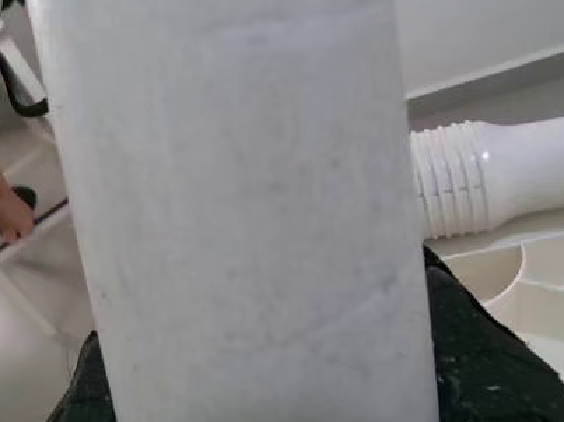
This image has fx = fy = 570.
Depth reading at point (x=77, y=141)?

5.5 centimeters

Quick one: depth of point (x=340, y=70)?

5.5 centimeters

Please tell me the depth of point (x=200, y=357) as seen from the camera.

5.3 centimeters

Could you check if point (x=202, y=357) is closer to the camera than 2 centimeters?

no

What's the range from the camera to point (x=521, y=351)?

6.8 centimeters

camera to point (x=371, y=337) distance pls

5.6 centimeters

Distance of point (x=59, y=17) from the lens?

5.4 centimeters

